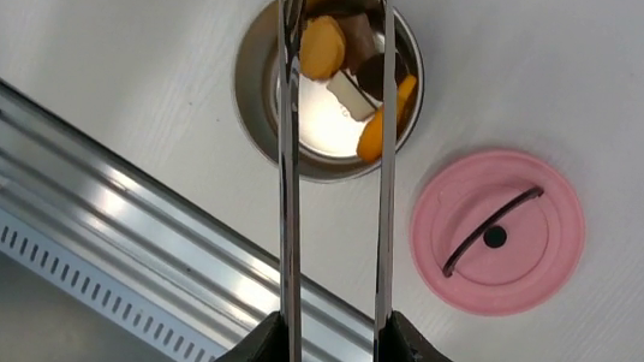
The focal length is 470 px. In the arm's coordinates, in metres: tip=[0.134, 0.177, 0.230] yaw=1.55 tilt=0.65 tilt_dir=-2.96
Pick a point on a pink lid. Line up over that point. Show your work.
Pink lid: at (526, 255)
Where the gripper would land: (380, 212)
Error right in the picture ≈ 0.109 m
Error up in the picture ≈ -0.026 m
Picture right, in the arm's axes = (cos(yaw), sin(yaw)) = (cos(1.55), sin(1.55)) = (0.021, 1.000)
Picture up, in the arm's axes = (-sin(yaw), cos(yaw)) = (-1.000, 0.021)
Move = error right · picture right + error up · picture up = 0.109 · (0.021, 1.000) + (-0.026) · (-1.000, 0.021) = (0.028, 0.108) m
Goal = tip + move = (0.134, 0.177) + (0.028, 0.108) = (0.162, 0.285) m
Distance to move = √(0.028² + 0.108²) = 0.112 m
Lined up before the move (within 0.02 m)? 0.112 ≥ 0.02, so no
